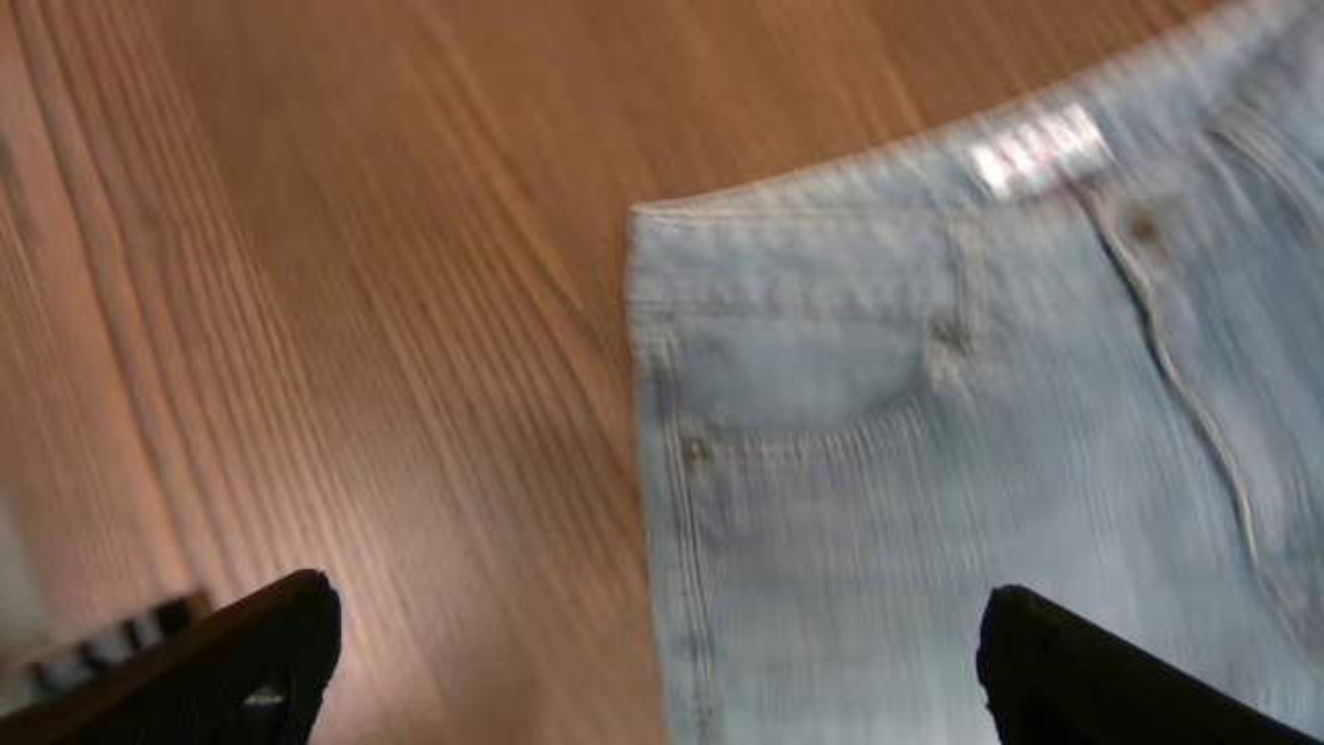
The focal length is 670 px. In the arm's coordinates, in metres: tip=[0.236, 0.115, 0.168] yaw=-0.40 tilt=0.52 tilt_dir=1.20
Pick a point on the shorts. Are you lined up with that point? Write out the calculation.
Shorts: at (981, 390)
Going straight down, the gripper lands at: (669, 487)
Offset right in the image ≈ 0.128 m
Offset up in the image ≈ 0.040 m
Image right, in the arm's axes = (cos(yaw), sin(yaw)) = (cos(-0.40), sin(-0.40)) = (0.921, -0.389)
Image up, in the arm's axes = (-sin(yaw), cos(yaw)) = (0.389, 0.921)
Move = offset right * image right + offset up * image up = 0.128 * (0.921, -0.389) + 0.040 * (0.389, 0.921) = (0.133, -0.013) m
New position = tip + move = (0.236, 0.115) + (0.133, -0.013) = (0.369, 0.102) m
Distance to move = sqrt(0.133^2 + (-0.013)^2) = 0.134 m
Lined up (within 0.02 m)? 0.134 >= 0.02, so no
